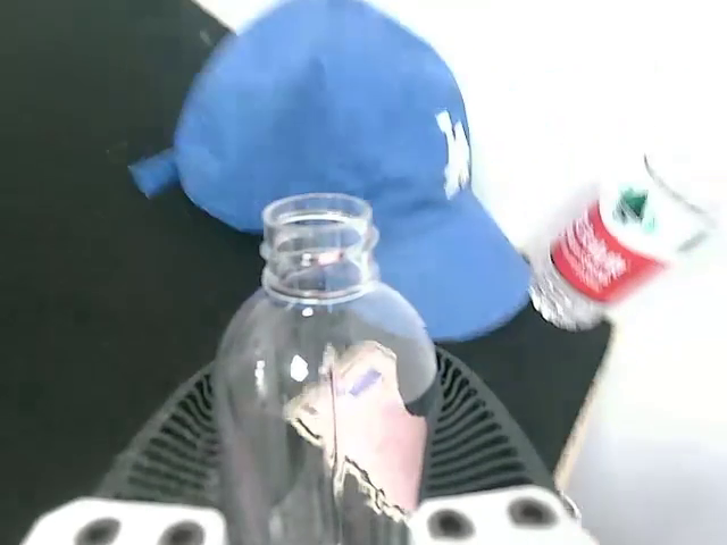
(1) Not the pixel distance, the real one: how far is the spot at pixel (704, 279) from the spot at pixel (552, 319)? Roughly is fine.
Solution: They're about 13 centimeters apart.
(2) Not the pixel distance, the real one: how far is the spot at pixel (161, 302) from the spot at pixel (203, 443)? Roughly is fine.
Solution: They're about 18 centimeters apart.
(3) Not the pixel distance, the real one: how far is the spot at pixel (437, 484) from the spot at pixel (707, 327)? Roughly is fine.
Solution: They're about 40 centimeters apart.
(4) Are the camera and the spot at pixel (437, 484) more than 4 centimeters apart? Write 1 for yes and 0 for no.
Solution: 1
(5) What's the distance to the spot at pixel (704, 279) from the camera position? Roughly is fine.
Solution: 38 centimeters from the camera.
